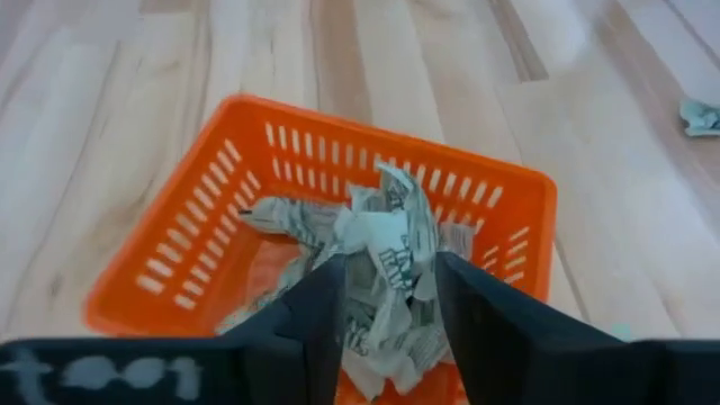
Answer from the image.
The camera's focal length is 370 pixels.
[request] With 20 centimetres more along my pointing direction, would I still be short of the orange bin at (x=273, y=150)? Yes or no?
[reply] no
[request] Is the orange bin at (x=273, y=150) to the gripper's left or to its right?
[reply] left
